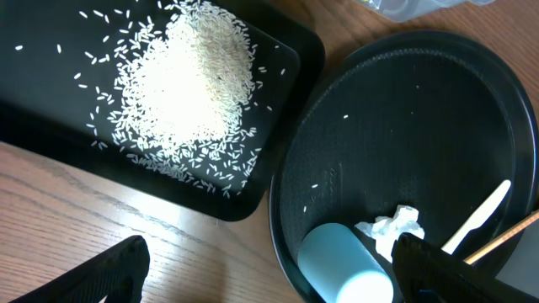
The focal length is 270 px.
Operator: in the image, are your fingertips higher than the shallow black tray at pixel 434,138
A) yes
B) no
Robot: B)
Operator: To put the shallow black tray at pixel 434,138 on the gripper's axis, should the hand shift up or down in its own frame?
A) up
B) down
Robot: B)
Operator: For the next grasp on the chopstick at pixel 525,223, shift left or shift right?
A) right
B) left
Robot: A)
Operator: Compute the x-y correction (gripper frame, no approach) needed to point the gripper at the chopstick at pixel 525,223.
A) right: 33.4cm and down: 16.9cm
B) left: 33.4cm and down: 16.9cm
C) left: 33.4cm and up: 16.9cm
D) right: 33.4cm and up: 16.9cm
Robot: A)
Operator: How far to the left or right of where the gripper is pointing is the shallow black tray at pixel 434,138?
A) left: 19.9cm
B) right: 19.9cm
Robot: B)
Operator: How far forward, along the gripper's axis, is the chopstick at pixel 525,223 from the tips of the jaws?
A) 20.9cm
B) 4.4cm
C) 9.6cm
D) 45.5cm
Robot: A)
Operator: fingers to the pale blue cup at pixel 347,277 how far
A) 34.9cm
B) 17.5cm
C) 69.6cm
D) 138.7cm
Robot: B)
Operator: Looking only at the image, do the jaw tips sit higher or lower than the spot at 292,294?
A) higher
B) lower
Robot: A)
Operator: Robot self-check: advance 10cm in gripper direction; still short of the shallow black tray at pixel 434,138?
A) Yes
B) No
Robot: A)
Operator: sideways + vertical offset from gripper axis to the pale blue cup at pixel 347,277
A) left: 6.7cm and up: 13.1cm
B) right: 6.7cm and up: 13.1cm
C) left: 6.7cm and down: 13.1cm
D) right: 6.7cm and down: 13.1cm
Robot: D)
